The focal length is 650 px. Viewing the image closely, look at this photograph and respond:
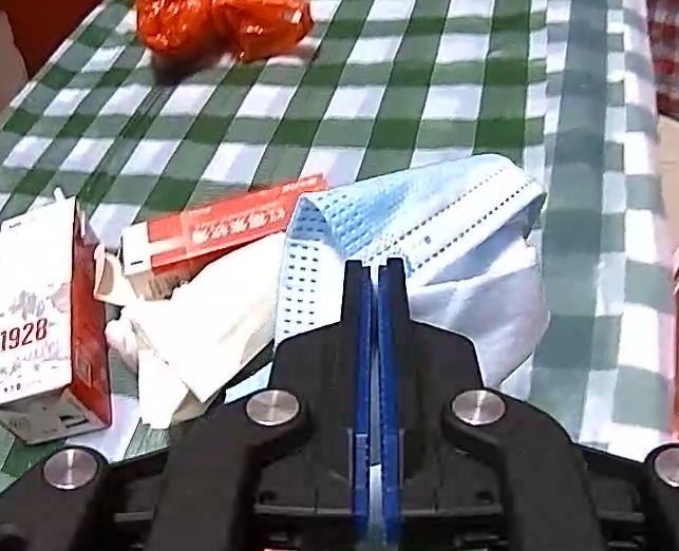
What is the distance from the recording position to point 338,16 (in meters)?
0.456

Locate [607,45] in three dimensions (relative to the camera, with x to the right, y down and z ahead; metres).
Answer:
(0.172, -0.141, 0.370)

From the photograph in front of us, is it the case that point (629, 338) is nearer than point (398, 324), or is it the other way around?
point (398, 324)

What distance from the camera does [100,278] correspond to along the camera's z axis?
293mm

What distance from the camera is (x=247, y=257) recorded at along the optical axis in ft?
0.904

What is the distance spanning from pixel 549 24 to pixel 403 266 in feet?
1.115

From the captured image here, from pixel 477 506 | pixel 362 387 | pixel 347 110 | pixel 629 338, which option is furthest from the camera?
pixel 347 110

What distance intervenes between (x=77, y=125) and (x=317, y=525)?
42.4 cm

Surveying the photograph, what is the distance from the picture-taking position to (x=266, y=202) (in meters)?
0.308

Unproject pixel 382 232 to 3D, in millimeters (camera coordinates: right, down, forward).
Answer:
(9, -9, 137)

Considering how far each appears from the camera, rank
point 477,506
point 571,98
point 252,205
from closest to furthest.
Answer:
1. point 477,506
2. point 252,205
3. point 571,98

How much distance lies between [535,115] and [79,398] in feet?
0.902

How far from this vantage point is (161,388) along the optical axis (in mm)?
249

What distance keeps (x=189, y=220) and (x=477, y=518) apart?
0.836 ft

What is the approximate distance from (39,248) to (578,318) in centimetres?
25.3

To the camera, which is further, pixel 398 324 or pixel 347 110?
pixel 347 110

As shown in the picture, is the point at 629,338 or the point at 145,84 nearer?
the point at 629,338

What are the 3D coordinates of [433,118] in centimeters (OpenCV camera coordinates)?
(5.4, -8.9, 36.3)

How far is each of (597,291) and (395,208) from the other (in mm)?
159

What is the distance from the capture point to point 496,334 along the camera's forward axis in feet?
0.466

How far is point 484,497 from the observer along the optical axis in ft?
0.246

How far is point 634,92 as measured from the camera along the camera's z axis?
343mm

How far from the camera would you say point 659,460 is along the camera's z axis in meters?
0.071
